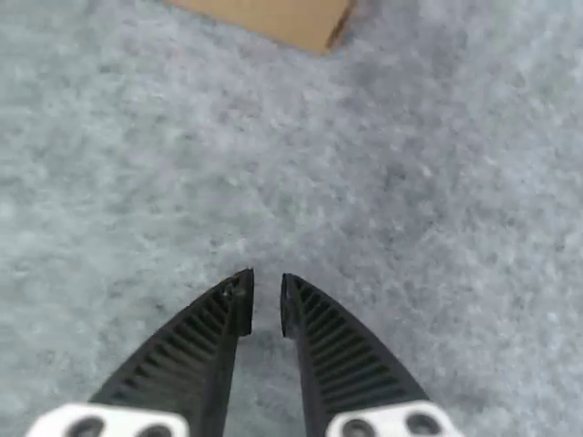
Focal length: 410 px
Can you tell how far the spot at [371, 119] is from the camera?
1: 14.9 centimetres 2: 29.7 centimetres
1
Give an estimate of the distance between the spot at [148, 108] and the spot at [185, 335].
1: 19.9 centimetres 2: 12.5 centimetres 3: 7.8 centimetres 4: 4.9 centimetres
3
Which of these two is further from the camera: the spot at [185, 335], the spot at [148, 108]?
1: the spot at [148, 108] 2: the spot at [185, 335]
1
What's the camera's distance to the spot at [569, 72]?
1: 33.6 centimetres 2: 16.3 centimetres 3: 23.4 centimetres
2
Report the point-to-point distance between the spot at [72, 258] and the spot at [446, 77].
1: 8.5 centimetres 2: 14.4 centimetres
2
